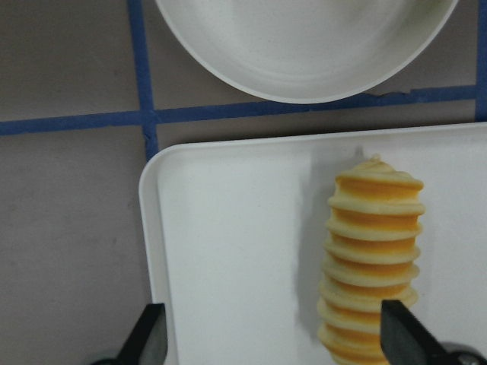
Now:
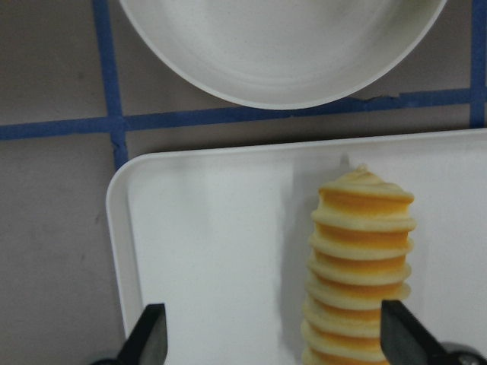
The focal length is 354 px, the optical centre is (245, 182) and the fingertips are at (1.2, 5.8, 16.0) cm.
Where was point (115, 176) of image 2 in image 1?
[147, 166]
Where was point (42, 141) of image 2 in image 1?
[79, 133]
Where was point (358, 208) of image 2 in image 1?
[372, 194]
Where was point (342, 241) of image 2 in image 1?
[358, 224]
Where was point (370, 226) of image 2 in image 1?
[383, 210]
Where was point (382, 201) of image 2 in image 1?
[394, 187]
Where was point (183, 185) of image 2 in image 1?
[208, 174]
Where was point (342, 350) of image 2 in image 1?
[356, 325]
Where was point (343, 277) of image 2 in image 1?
[358, 256]
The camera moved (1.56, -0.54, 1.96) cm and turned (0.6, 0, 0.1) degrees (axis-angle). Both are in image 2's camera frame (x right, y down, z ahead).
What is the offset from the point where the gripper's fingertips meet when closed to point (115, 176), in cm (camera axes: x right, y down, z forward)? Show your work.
Match in image 1: (147, 166)
Lens distortion: small
With the camera's turn undone = (147, 166) rotated by (-0.6, 0, -0.1) degrees = (147, 170)
Disparity in x = 147 - 115 = 32 px
Pixels from centre = 147 - 245 = -98 px
Depth = (focal length * move right - pixels from centre * move ahead) / disparity = (354 * 1.56 - (-98) * 1.96) / 32 = (552.24 - (-192.08)) / 32 = 744.32 / 32 = 23.3 cm
Right of the camera = (x - centre x) * depth / focal length = (115 - 245) * 23.3 / 354 = -8.6 cm
Down from the camera = (y - centre y) * depth / focal length = (176 - 182) * 23.3 / 354 = -0.4 cm
From the fingertips = (right, down, depth) - fingertips = (-8.6, -0.4, 23.3) - (1.2, 5.8, 16.0) = (-9.8, -6.2, 7.3) cm
Between the fingers? no
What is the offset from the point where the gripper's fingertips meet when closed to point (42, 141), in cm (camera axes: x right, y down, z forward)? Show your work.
Match in image 1: (79, 133)
Lens distortion: small
With the camera's turn undone = (79, 133) rotated by (-0.6, 0, -0.1) degrees = (79, 137)
Disparity in x = 79 - 42 = 37 px
Pixels from centre = 79 - 245 = -166 px
Depth = (focal length * move right - pixels from centre * move ahead) / disparity = (354 * 1.56 - (-166) * 1.96) / 37 = (552.24 - (-325.36)) / 37 = 877.6 / 37 = 23.7 cm
Right of the camera = (x - centre x) * depth / focal length = (42 - 245) * 23.7 / 354 = -13.6 cm
Down from the camera = (y - centre y) * depth / focal length = (141 - 182) * 23.7 / 354 = -2.7 cm
From the fingertips = (right, down, depth) - fingertips = (-13.6, -2.7, 23.7) - (1.2, 5.8, 16.0) = (-14.8, -8.5, 7.7) cm
Between the fingers? no
